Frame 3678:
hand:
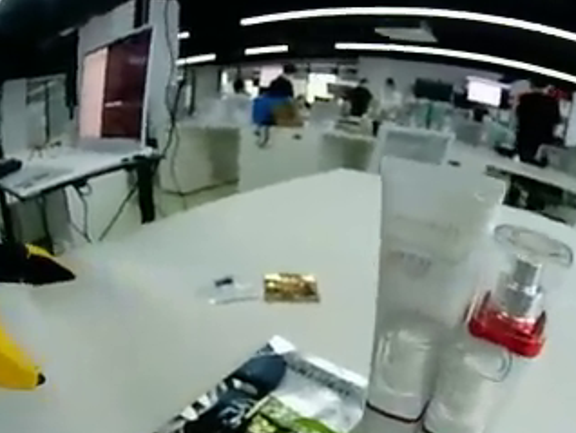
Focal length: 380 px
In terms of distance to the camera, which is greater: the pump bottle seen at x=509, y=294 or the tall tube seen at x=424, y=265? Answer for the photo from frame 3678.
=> the tall tube
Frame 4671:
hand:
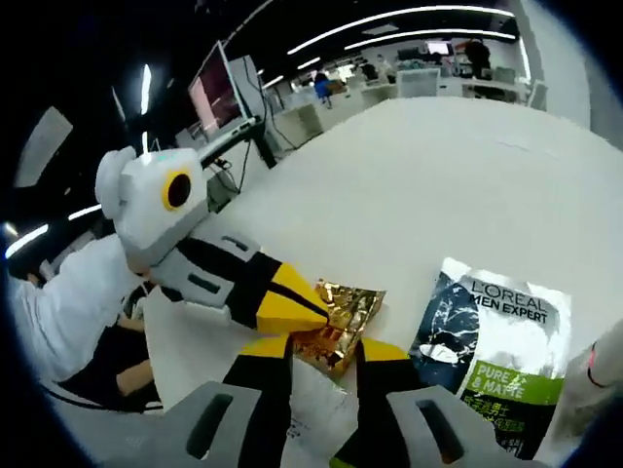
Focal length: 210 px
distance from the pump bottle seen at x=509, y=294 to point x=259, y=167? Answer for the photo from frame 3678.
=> about 10.2 ft
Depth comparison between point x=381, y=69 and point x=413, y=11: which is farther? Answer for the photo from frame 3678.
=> point x=381, y=69
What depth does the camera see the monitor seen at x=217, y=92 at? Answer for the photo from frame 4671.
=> about 1.3 ft
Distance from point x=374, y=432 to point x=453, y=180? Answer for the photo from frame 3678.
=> about 0.4 ft
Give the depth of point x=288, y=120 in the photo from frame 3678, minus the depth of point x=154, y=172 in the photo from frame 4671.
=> 10.0 ft
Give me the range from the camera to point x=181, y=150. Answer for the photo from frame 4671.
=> about 0.3 ft
